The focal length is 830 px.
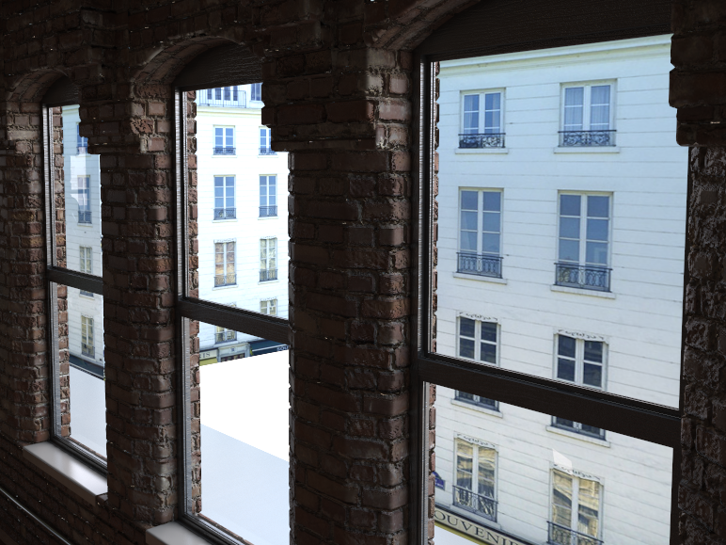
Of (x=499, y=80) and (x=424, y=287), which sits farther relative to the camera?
(x=424, y=287)

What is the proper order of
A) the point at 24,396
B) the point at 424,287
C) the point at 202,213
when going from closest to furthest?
the point at 424,287, the point at 202,213, the point at 24,396

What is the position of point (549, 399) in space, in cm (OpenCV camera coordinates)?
(51, 35, 234)

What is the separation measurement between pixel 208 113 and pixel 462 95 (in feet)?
4.58

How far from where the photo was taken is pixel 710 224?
185 centimetres

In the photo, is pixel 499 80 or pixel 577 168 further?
pixel 499 80

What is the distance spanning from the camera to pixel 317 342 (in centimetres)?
280

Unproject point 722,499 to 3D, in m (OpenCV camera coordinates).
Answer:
(0.77, 0.49, 1.85)

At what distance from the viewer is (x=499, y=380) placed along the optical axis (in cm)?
246

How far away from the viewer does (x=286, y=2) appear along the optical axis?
2.50 m

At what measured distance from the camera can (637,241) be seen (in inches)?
84.7

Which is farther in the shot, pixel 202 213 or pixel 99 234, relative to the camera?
pixel 99 234

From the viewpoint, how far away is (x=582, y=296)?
7.48 feet

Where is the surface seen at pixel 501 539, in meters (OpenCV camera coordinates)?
(0.41, 0.79, 2.53)

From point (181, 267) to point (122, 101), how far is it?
78 centimetres

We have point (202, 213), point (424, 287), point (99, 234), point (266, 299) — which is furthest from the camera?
point (99, 234)

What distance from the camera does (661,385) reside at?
214 cm

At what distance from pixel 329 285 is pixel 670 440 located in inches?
44.5

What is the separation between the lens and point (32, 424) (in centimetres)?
490

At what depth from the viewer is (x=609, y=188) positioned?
7.19ft

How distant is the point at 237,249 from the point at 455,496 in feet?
4.53

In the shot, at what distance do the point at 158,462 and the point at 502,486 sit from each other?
6.22ft

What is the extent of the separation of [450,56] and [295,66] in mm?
494
